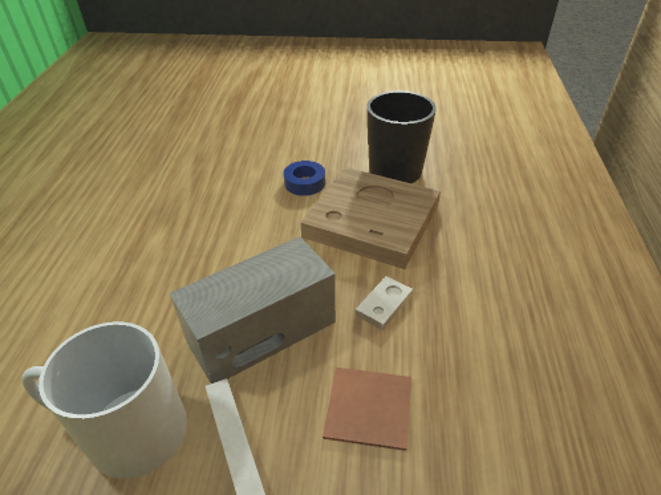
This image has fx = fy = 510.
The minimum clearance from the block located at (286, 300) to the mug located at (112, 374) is 32 millimeters.
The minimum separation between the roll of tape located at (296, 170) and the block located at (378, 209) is 21 millimeters.
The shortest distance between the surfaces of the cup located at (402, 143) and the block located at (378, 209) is 16 millimeters.
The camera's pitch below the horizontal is 42 degrees.
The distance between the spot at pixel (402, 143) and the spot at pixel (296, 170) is 156 millimeters.
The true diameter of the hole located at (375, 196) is 50 millimeters.
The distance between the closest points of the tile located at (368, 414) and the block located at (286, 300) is 50 millimeters.
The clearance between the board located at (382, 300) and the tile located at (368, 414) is 56 millimeters.
